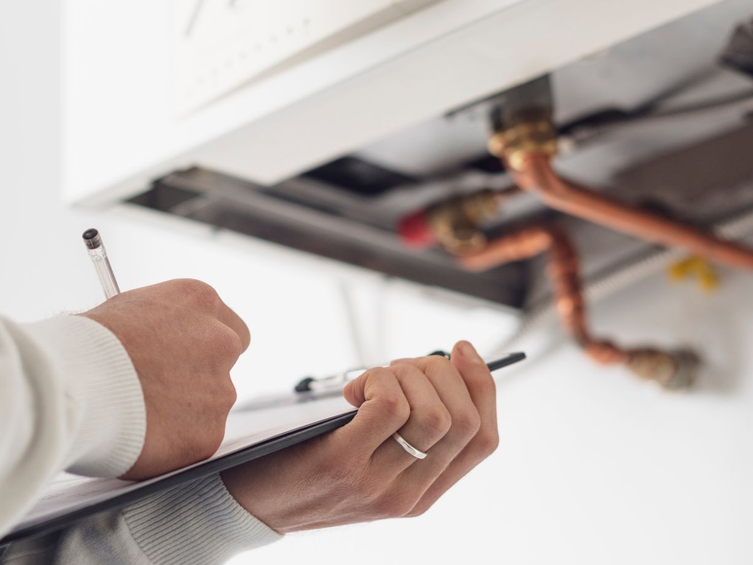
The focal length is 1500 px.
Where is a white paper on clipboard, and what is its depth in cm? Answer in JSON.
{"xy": [233, 441], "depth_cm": 76.1}
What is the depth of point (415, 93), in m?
1.062
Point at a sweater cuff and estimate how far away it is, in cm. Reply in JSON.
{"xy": [96, 394], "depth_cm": 66.0}
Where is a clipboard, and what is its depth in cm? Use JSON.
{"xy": [234, 451], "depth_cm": 67.6}
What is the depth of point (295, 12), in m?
1.064
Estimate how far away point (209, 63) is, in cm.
113.0
